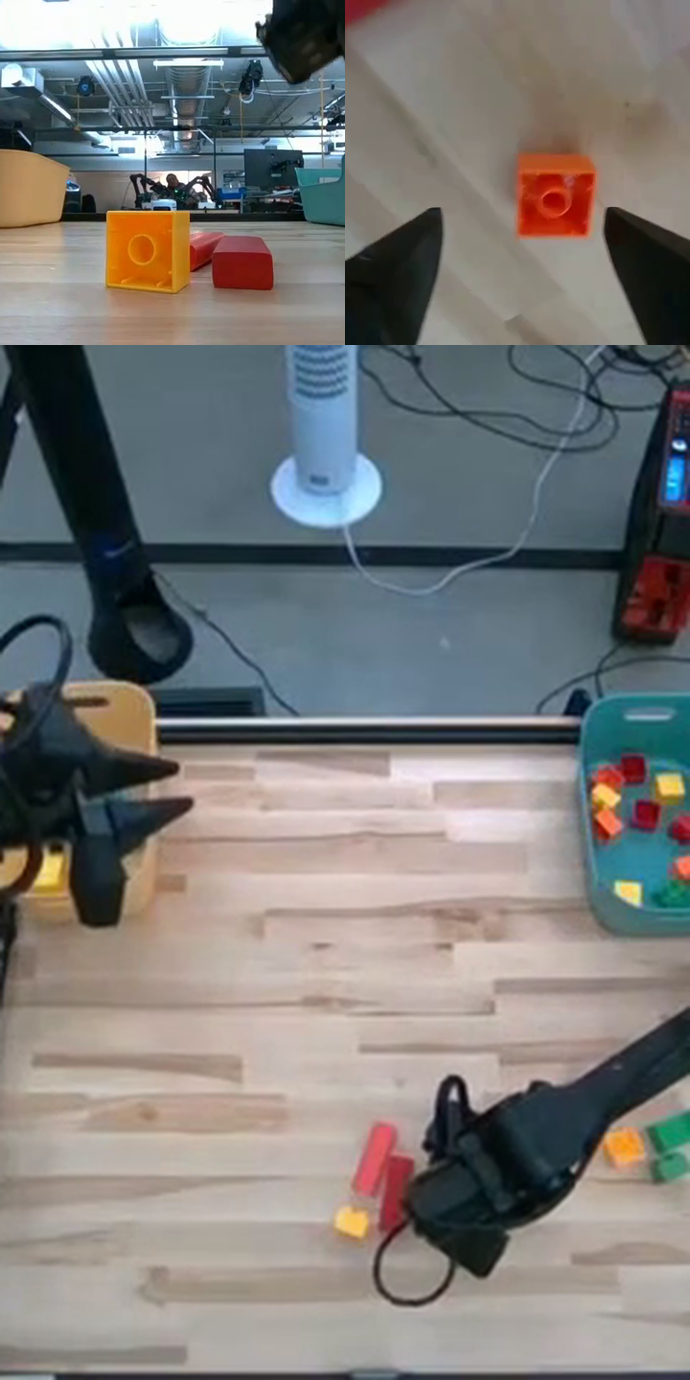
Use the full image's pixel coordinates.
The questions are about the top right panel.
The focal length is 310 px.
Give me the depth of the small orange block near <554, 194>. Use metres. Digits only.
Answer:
0.14
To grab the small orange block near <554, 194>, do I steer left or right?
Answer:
right
